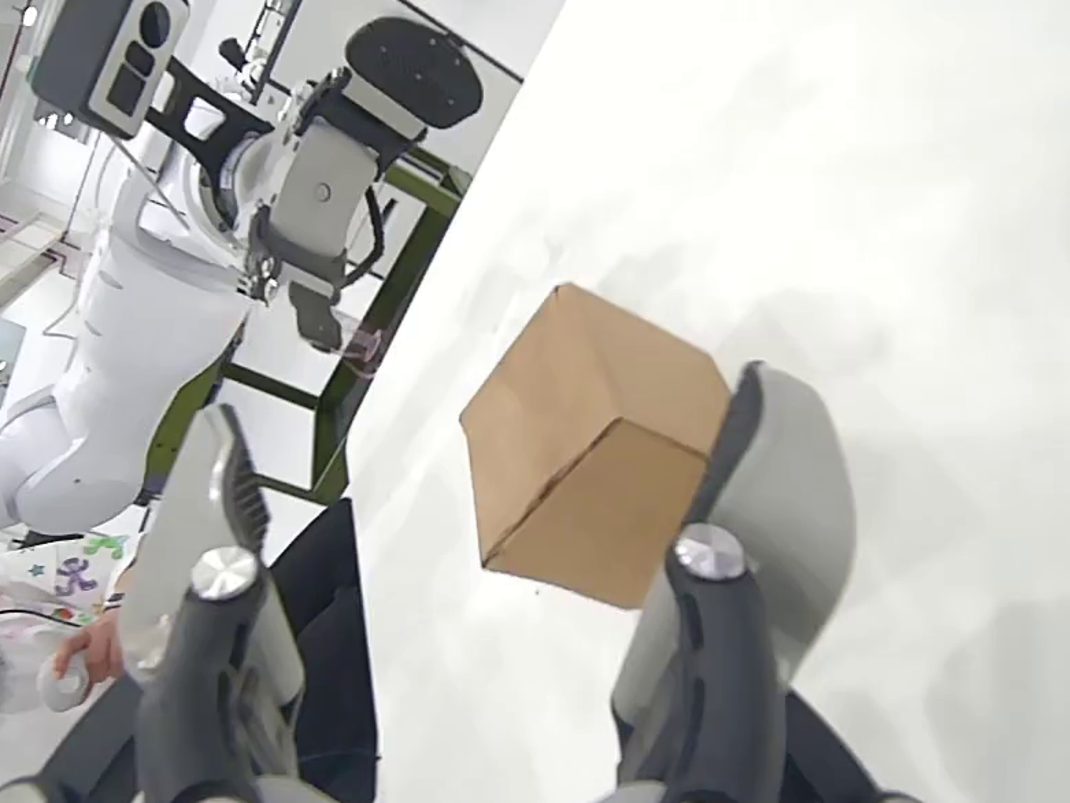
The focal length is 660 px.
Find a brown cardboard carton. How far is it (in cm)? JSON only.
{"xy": [593, 425], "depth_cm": 20.8}
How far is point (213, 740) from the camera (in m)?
0.07
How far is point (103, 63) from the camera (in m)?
0.25
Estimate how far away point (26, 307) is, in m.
5.78
